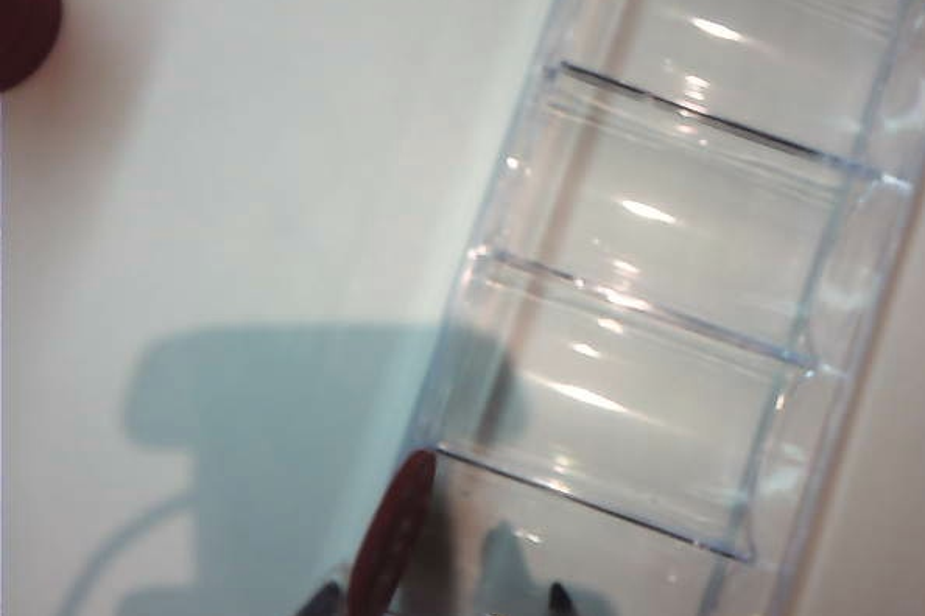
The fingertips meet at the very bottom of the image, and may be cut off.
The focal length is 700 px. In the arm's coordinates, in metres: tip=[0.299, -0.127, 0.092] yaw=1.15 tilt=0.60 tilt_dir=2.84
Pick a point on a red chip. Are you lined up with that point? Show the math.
Red chip: at (393, 532)
Spot straight below the gripper: (489, 527)
Offset right in the image ≈ -0.014 m
Offset up in the image ≈ 0.005 m
Image right, in the arm's axes = (cos(yaw), sin(yaw)) = (cos(1.15), sin(1.15)) = (0.408, 0.913)
Image up, in the arm's axes = (-sin(yaw), cos(yaw)) = (-0.913, 0.408)
Move = offset right · image right + offset up · image up = -0.014 · (0.408, 0.913) + 0.005 · (-0.913, 0.408) = (-0.010, -0.011) m
New position = tip + move = (0.299, -0.127) + (-0.010, -0.011) = (0.289, -0.138) m
Length of the move = √((-0.010)² + (-0.011)²) = 0.015 m
Lined up (within 0.02 m)? 0.015 < 0.02, so yes
